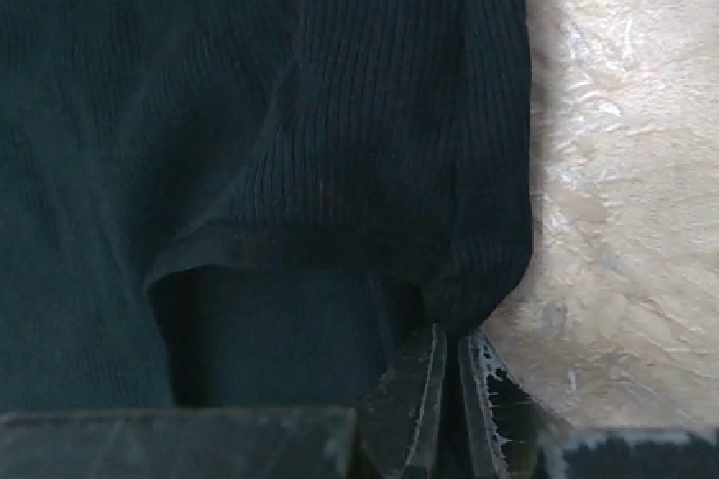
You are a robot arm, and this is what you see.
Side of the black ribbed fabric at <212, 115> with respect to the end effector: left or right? left
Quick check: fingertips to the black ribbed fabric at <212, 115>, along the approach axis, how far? 4.7 cm
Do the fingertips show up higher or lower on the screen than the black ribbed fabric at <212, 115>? lower
